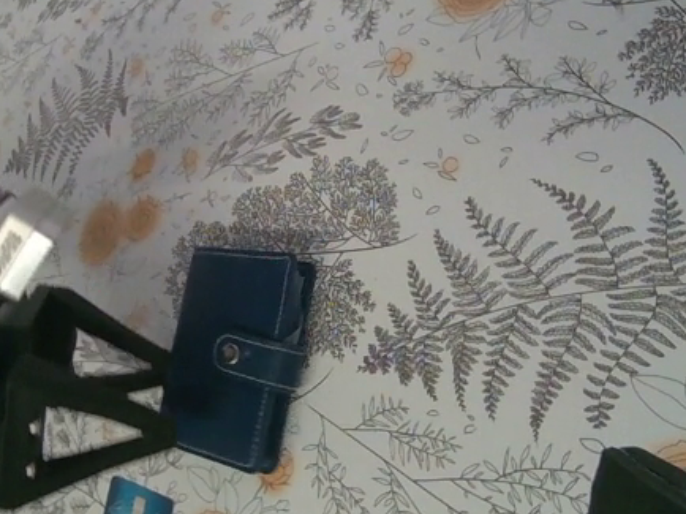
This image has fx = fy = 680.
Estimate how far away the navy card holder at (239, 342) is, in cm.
32.6
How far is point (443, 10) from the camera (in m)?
0.329
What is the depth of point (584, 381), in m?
0.247
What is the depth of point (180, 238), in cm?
40.7
